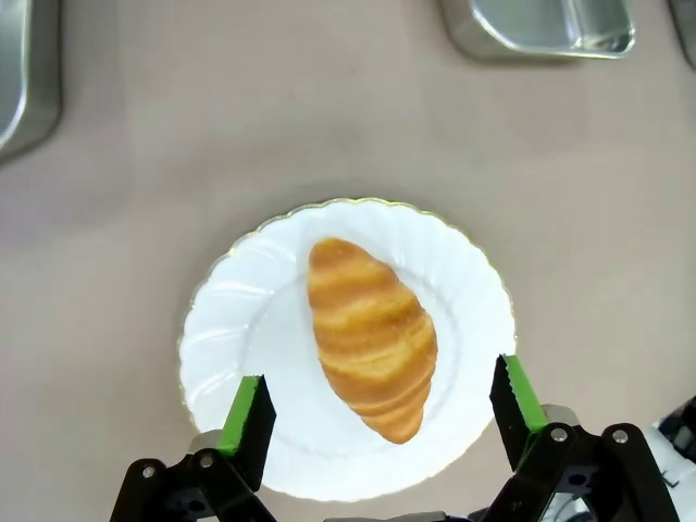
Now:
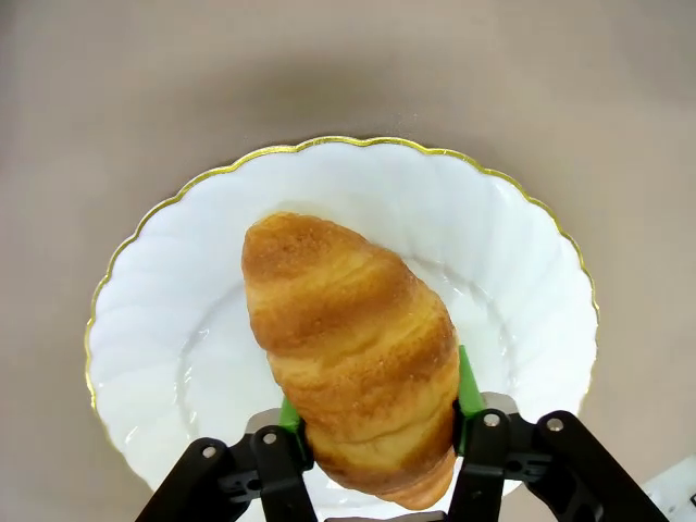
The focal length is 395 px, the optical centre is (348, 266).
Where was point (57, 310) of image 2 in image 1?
[154, 308]
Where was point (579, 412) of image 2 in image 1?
hidden
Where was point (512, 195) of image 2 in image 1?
[440, 225]
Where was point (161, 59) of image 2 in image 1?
[241, 153]
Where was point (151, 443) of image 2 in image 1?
[217, 402]
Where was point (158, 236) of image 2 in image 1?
[242, 254]
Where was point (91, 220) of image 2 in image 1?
[191, 247]
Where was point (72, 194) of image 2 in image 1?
[178, 230]
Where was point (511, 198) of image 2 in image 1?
[439, 227]
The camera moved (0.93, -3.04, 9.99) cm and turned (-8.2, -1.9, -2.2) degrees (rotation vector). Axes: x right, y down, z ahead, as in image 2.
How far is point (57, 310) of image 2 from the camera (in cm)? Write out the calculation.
Match in image 1: (154, 308)
Lens distortion: too large to triangulate
Depth by eye ≈ 13.7 cm
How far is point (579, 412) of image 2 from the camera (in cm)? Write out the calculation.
Match in image 1: hidden, so can't triangulate
Depth by eye ≈ 18.7 cm
